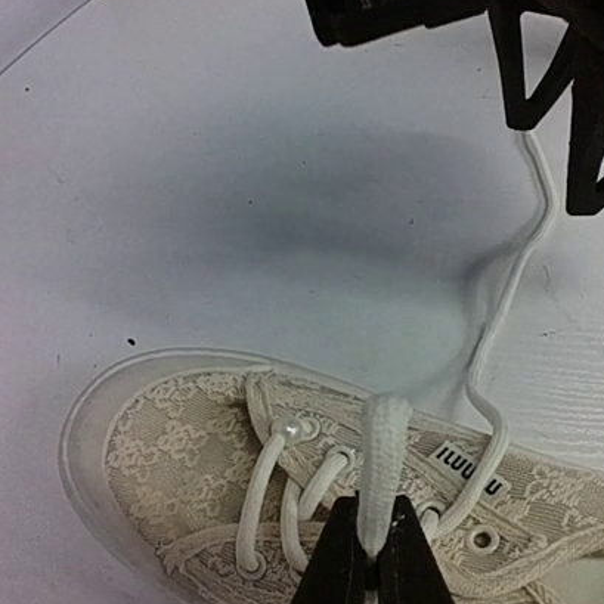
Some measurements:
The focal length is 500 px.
**The shoe at column 180, row 439: nearer than 0.06m to the end effector's fingertips?**
No

**Forward gap along the gripper's pointing direction between gripper tips and the eyelet at column 483, row 539? Answer in metres.**
0.011m

**Say the move that gets the fingers lined up with the eyelet at column 483, row 539. Answer in metres.**
Right: 0.028m, down: 0.031m

